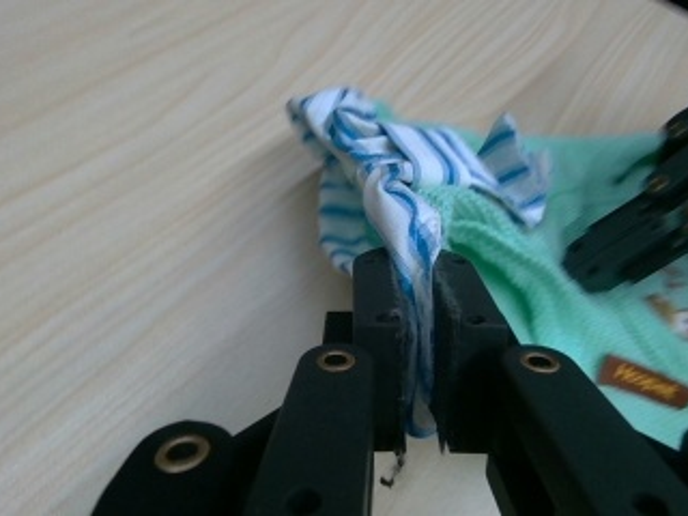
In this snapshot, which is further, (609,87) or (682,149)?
(609,87)

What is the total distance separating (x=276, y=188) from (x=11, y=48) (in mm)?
149

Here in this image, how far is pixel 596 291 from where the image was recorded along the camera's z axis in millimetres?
177

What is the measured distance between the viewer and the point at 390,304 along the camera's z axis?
8.3cm

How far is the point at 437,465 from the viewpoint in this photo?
15.4 cm

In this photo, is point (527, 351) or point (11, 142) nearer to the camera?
point (527, 351)

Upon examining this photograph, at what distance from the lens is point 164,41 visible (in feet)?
0.807

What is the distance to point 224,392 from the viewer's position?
0.159 metres

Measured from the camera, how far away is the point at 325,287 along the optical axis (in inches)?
7.22

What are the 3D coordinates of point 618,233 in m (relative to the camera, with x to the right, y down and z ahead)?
(0.105, -0.009, 0.173)

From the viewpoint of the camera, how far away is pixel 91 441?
0.481 ft

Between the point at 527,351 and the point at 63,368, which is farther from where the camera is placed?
the point at 63,368

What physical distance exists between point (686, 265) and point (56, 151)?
0.895 ft

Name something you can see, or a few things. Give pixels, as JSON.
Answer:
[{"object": "striped cloth", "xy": [400, 179]}]

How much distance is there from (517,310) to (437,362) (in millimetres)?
98

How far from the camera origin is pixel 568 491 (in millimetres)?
49

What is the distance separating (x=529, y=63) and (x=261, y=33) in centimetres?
16.0

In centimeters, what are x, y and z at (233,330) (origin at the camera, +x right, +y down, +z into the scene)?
(-4.0, 2.6, 17.0)
